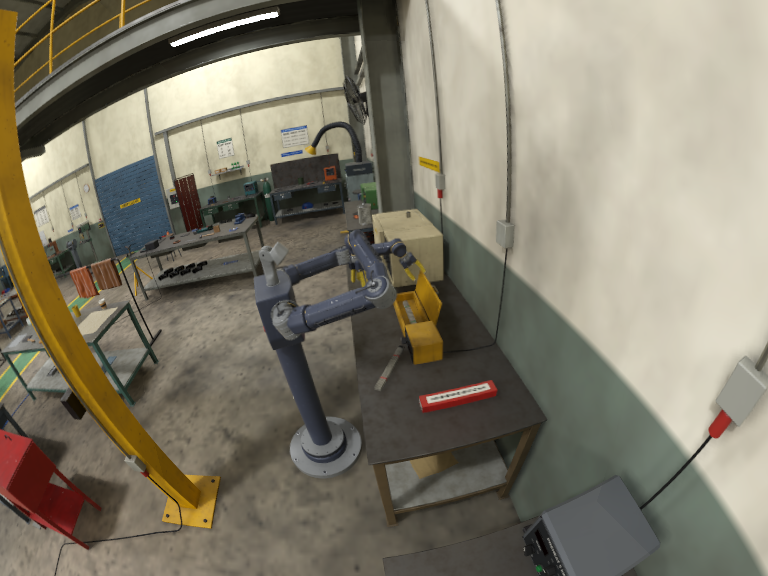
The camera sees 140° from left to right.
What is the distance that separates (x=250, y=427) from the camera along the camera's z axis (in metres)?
2.285

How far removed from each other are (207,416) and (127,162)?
9.087 metres

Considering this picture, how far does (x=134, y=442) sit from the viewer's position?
121.3 centimetres

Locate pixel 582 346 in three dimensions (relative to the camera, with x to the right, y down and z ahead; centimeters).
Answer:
(69.0, 20.3, 93.3)

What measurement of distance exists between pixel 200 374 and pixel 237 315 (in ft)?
3.836

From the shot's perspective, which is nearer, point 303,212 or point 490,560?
point 490,560

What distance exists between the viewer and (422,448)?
45.72 inches

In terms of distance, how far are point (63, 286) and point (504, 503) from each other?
471.38 inches

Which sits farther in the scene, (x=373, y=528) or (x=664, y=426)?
(x=373, y=528)

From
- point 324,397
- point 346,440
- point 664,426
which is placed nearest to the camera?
point 664,426

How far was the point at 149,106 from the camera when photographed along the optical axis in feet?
20.416

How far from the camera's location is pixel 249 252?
459.3 cm

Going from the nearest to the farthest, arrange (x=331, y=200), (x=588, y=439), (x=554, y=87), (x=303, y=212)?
1. (x=554, y=87)
2. (x=588, y=439)
3. (x=303, y=212)
4. (x=331, y=200)

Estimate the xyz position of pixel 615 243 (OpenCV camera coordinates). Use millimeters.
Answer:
(658, -127, 722)

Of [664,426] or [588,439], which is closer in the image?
[664,426]

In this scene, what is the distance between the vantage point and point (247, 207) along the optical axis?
26.961 ft

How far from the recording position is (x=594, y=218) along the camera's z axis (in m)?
0.794

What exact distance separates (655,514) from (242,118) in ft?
31.368

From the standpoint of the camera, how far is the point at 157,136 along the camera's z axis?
263.95 inches

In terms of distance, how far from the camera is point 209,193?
781.8 centimetres

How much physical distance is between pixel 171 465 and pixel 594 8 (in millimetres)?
2907

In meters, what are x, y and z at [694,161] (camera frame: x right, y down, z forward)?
(0.664, -0.271, 0.398)

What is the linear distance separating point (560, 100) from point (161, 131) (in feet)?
32.087
